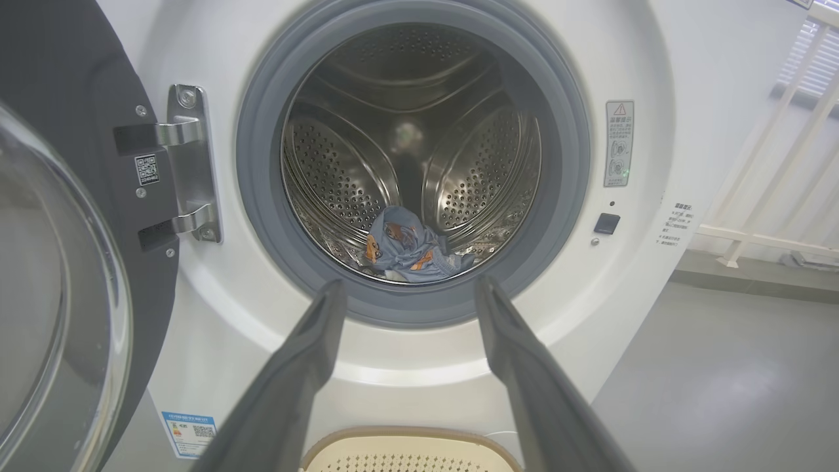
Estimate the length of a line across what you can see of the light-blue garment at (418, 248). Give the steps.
Real size ≈ 8.0 cm
Opposite edges: (400, 275), (431, 230)
Apparent size = √((431 − 400)² + (275 − 230)²) = 55 px
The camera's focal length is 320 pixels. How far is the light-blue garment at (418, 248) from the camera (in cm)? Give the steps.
Depth = focal length × real size ÷ apparent size = 320 × 8.0 ÷ 55 = 46.5 cm
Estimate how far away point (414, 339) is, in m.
0.376
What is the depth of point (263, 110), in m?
0.249
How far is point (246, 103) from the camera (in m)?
0.246
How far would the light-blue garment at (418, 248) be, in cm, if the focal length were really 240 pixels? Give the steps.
Depth = focal length × real size ÷ apparent size = 240 × 8.0 ÷ 55 = 34.9 cm
